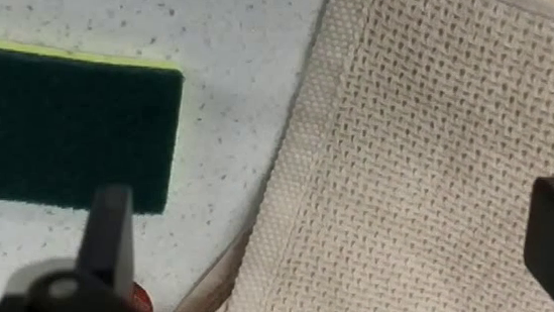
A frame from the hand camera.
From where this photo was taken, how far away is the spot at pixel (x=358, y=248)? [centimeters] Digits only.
34.9
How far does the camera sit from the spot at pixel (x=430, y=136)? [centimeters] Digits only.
32.6
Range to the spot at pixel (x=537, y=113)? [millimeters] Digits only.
299
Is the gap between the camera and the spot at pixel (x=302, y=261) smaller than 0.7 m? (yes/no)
Yes.
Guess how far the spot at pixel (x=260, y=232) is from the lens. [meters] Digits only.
0.345
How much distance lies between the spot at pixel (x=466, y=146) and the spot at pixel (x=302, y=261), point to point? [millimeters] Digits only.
90
